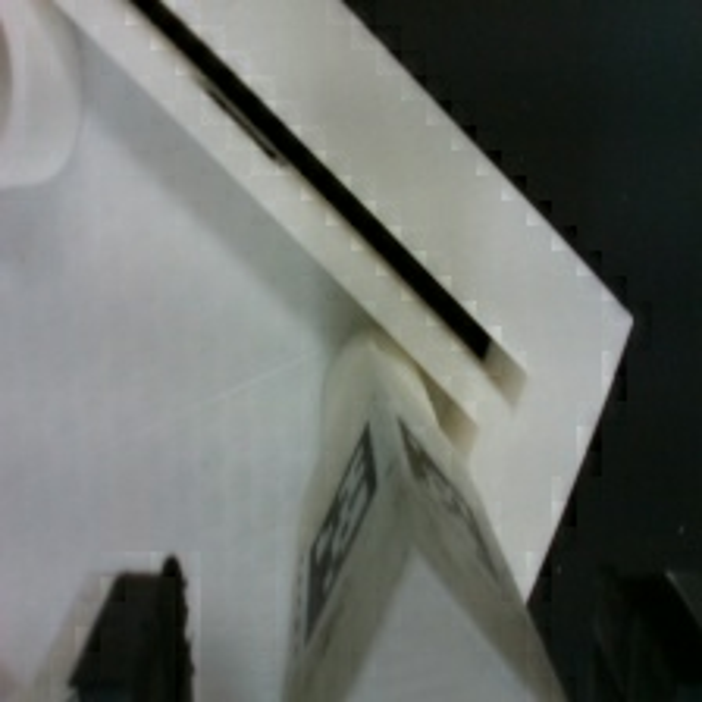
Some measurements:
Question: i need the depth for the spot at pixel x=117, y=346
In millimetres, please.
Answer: roughly 151 millimetres

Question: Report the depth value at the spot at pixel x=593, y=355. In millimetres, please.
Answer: roughly 127 millimetres

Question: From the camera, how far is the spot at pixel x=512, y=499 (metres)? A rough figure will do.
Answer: roughly 0.13 metres

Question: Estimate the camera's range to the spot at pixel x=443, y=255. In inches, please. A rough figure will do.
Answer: roughly 5 inches

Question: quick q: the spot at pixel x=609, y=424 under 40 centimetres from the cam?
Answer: yes

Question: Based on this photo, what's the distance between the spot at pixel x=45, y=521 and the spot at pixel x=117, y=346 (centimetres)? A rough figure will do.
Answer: roughly 4 centimetres

